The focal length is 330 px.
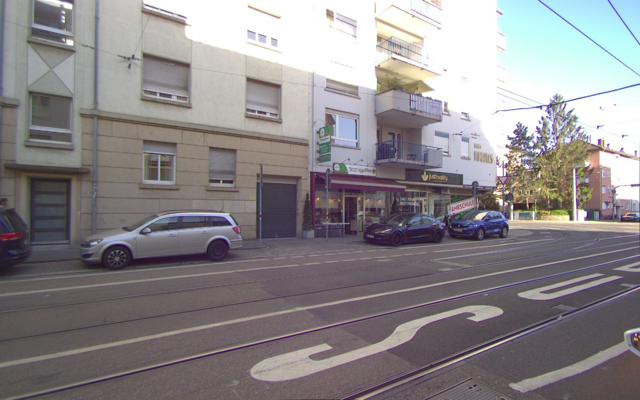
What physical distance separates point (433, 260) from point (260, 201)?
356 inches

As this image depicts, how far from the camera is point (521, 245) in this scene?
1308 centimetres

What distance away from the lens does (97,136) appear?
11.8 metres

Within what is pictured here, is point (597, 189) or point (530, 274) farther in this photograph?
point (597, 189)

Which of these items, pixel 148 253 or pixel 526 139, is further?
pixel 526 139

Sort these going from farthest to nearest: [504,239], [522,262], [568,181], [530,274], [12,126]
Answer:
[568,181] > [504,239] > [12,126] > [522,262] > [530,274]

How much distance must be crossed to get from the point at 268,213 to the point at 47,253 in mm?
8293

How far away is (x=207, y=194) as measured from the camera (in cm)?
1390

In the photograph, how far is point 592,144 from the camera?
57.8m

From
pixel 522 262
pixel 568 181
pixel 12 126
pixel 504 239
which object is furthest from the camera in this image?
pixel 568 181

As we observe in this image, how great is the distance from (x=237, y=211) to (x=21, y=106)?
26.1 ft

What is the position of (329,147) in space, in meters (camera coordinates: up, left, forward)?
(2.83, -0.37, 17.43)

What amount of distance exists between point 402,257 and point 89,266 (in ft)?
28.5

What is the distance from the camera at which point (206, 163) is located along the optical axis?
13.9 metres

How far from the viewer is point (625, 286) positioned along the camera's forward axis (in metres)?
6.39

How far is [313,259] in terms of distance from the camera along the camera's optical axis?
9943 millimetres

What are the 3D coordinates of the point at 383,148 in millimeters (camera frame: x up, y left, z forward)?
(2889, -3425, 18330)

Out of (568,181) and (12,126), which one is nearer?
(12,126)

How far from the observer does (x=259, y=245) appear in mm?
13022

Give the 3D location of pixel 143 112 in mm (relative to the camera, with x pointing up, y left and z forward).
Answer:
(3310, 6877, 12609)

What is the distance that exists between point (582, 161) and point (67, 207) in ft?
212

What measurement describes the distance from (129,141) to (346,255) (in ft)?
29.8

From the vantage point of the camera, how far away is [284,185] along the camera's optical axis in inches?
642
